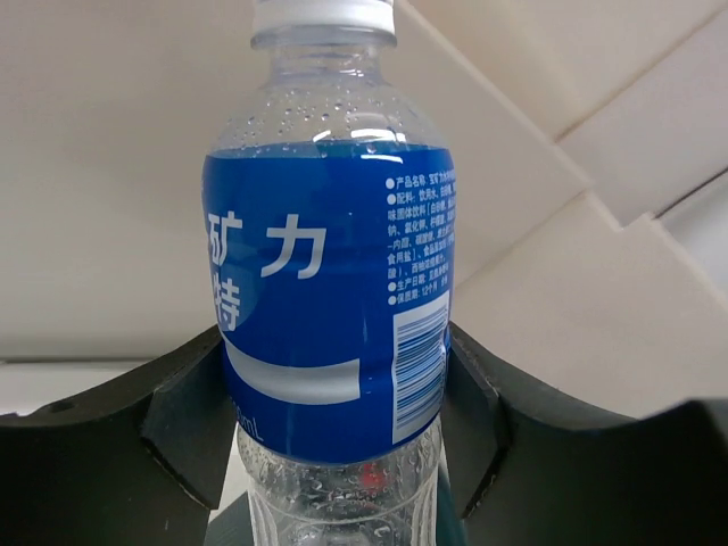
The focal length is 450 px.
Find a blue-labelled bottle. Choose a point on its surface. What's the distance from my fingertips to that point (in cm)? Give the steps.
Where the fingertips would meet: pixel (339, 327), depth ≈ 14.9 cm
Blue-labelled bottle: pixel (330, 283), depth ≈ 9.0 cm
Ahead = object depth - fingertip depth = 9.0 - 14.9 = -5.9 cm
Right of the fingertips ≈ 0.0 cm
Down from the fingertips ≈ -1.5 cm
Distance = √(ahead² + right² + down²) = √((-5.9)² + 0.0² + (-1.5)²) = 6.1 cm
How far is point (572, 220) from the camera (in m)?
0.672
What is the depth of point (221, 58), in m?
0.295
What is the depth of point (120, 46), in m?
0.266
